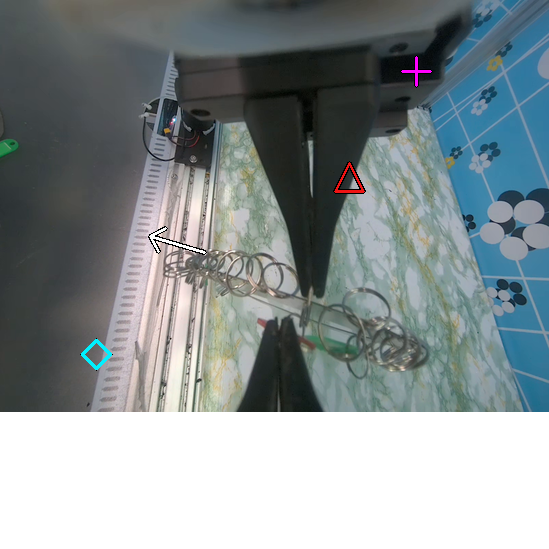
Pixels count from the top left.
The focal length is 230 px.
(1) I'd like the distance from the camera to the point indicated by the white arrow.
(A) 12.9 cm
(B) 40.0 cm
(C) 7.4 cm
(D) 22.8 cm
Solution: (B) 40.0 cm
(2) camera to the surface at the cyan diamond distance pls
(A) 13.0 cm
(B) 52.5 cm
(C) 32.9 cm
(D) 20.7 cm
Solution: (C) 32.9 cm
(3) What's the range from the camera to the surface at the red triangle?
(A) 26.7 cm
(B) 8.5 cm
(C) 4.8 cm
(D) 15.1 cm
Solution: (B) 8.5 cm
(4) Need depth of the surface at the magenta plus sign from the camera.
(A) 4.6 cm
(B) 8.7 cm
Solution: (B) 8.7 cm
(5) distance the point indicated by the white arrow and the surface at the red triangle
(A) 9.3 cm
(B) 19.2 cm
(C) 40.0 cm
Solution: (C) 40.0 cm
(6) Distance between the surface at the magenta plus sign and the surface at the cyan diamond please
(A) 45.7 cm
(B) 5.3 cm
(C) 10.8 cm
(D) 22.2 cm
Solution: (A) 45.7 cm
